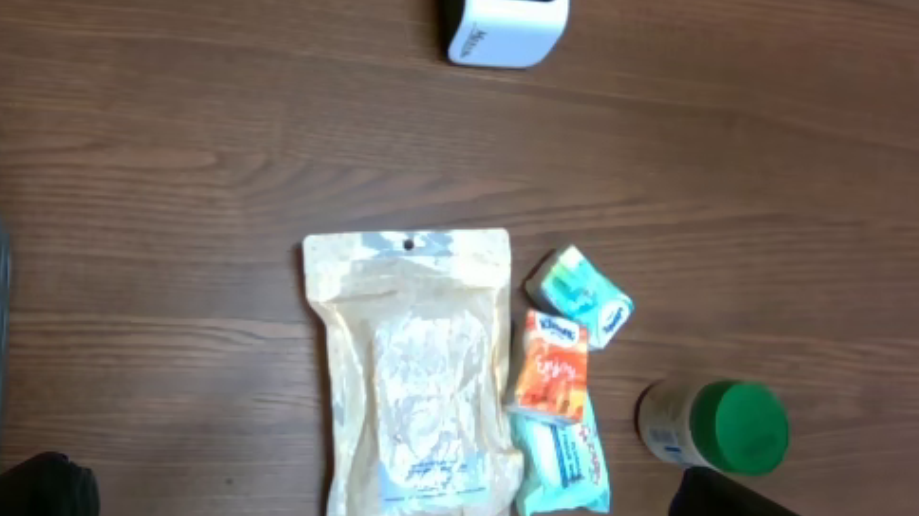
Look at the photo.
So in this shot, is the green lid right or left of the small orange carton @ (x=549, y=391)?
right

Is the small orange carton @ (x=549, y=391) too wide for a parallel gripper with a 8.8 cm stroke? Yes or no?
no

